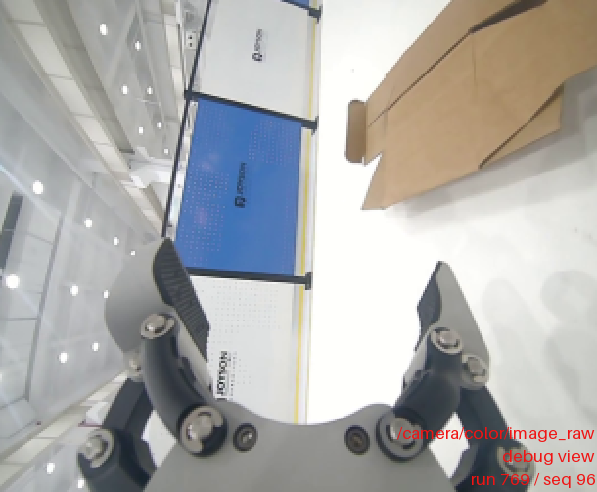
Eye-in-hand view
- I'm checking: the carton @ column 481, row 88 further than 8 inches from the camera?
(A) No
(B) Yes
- A
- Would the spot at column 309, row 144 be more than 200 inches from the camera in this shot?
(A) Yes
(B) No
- B
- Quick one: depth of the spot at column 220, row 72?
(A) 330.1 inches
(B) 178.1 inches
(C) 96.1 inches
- C
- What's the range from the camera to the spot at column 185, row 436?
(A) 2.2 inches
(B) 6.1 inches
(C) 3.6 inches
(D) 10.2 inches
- A
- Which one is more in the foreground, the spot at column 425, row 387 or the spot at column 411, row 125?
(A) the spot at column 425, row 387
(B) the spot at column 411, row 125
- A
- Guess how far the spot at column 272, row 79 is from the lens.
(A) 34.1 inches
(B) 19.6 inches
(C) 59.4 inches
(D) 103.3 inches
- D
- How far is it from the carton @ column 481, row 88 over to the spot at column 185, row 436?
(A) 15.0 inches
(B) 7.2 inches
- B
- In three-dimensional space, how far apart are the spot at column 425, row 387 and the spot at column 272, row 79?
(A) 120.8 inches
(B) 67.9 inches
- A
